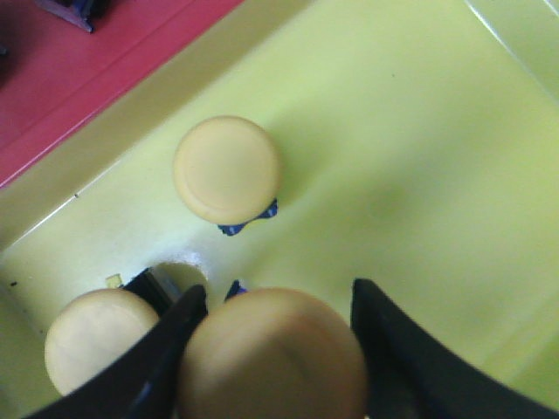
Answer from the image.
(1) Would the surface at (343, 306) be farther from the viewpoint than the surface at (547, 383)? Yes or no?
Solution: No
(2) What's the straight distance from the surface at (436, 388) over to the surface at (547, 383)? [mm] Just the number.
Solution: 186
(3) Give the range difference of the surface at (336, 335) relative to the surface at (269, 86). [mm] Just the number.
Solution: -145
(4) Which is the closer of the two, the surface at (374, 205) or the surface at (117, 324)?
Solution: surface at (117, 324)
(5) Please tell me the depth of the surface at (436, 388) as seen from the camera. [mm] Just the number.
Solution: 67
